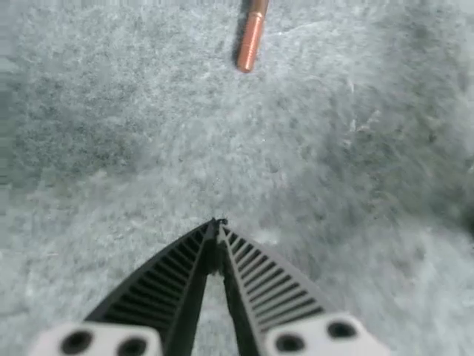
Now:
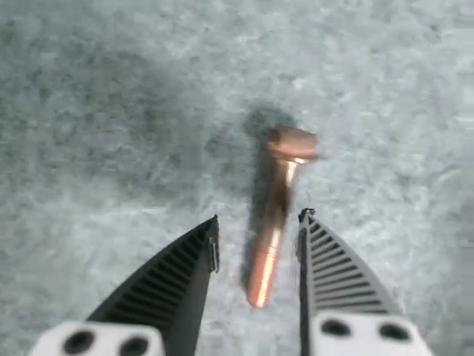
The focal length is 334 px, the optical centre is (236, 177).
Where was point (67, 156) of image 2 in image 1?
out of view
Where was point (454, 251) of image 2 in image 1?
[384, 51]
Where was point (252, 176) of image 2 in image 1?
out of view
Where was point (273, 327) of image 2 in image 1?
[256, 99]
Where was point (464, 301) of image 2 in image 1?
[396, 92]
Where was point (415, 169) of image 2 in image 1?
out of view
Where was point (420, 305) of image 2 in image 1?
[364, 91]
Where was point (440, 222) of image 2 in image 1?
[372, 28]
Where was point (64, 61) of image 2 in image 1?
out of view
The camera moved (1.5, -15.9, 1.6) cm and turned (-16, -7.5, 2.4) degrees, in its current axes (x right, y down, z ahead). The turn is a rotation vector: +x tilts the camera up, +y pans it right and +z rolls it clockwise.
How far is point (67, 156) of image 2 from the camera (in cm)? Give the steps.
Same point in image 1: out of view, so can't triangulate
Estimated depth ≈ 12.9 cm
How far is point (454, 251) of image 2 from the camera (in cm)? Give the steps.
Same point in image 1: (384, 51)
Lens distortion: small
Without the rotation = (384, 51) rotated by (16, 7.5, -2.4) degrees = (464, -98)
Disparity in y = -98 - 251 = -349 px
Pixels from centre = -98 - 177 = -275 px
Depth = (focal length * move down - pixels from centre * move ahead) / disparity = (334 * (-15.9) - (-275) * 1.6) / (-349) = (-5310.6 - (-440)) / (-349) = -4870.6 / (-349) = 14.0 cm
